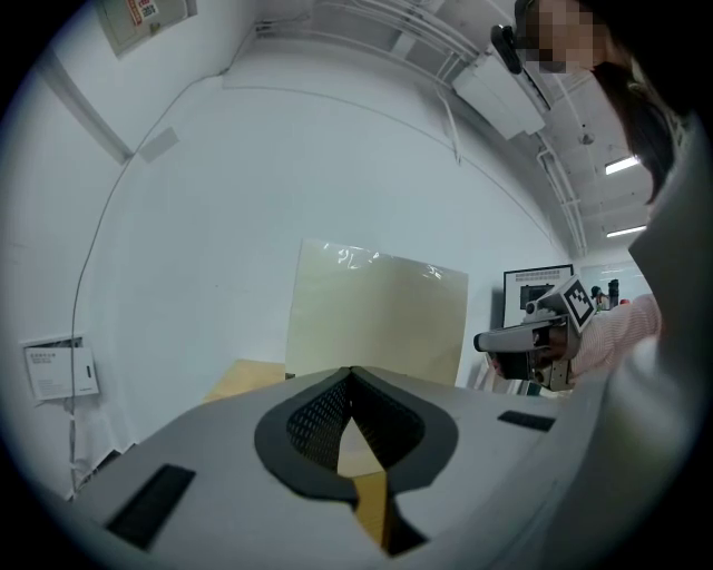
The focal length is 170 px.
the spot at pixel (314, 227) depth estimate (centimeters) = 61.8
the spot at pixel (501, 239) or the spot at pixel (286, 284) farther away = spot at pixel (501, 239)
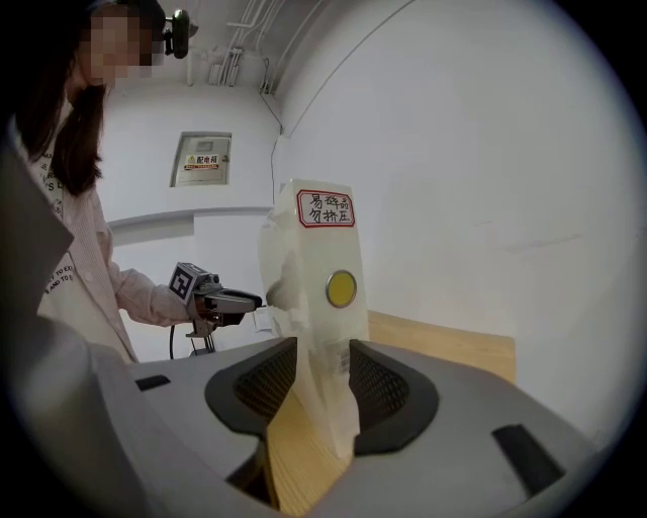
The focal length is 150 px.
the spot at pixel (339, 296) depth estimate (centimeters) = 11.4
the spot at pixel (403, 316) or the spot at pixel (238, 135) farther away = spot at pixel (238, 135)
